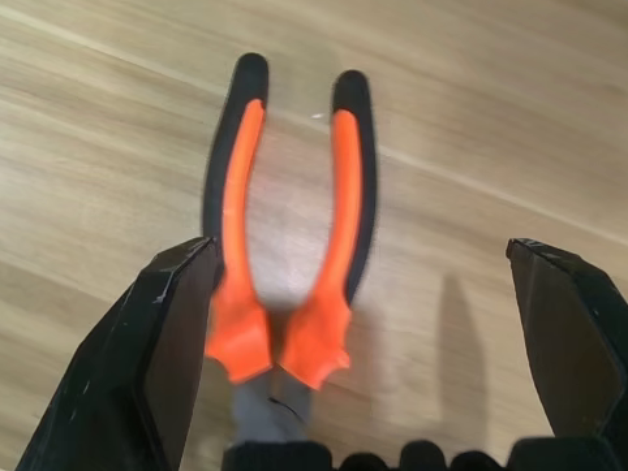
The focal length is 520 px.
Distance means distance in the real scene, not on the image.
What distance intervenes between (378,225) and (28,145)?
12.2 cm

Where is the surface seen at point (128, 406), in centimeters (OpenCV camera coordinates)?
(-2.7, 2.5, 7.7)

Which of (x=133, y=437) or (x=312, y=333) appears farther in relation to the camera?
(x=312, y=333)

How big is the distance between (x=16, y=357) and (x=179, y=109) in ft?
0.31

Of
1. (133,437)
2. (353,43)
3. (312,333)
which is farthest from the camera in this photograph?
(353,43)

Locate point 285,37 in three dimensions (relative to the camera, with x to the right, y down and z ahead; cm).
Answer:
(-1.0, -7.3, 18.7)

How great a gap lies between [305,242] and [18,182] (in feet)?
0.32

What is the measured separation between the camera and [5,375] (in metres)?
0.16

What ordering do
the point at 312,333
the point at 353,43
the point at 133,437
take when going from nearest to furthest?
the point at 133,437 → the point at 312,333 → the point at 353,43

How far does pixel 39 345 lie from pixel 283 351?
0.250 ft

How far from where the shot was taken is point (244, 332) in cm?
14.9

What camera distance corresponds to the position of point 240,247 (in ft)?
0.53

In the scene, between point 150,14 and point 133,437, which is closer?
point 133,437

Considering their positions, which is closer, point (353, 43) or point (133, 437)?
point (133, 437)

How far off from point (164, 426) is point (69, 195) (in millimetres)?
112

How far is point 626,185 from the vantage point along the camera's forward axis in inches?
7.20

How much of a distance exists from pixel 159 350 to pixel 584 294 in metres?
0.08

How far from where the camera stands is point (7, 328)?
16.3cm

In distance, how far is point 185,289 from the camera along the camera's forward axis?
0.10 meters

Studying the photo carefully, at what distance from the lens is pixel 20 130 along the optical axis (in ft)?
0.58

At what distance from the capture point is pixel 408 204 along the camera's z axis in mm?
177

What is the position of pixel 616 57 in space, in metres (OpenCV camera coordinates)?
(0.116, -0.068, 0.192)

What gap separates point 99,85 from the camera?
7.10 inches
